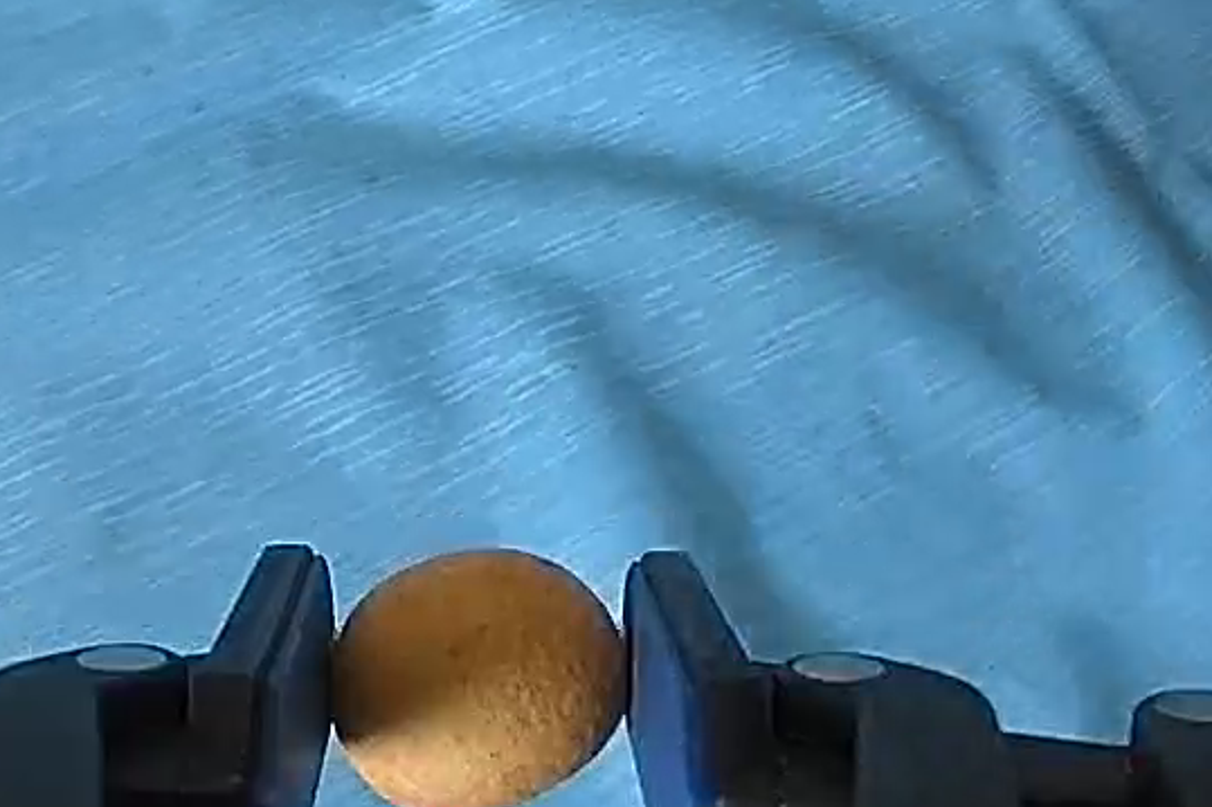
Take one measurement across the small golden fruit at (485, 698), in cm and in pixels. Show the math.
Real span ≈ 2.2 cm
Edges: (418, 564), (533, 794)
Apparent span = √((533 − 418)² + (794 − 564)²) = 257 px
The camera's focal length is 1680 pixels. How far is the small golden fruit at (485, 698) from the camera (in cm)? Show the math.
Distance = focal length × real span / apparent span = 1680 × 2.2 / 257 = 14.4 cm
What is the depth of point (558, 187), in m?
0.28
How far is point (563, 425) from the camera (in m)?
0.25
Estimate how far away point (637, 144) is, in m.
0.29
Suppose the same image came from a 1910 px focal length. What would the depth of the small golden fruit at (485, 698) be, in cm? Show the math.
Distance = focal length × real span / apparent span = 1910 × 2.2 / 257 = 16.4 cm
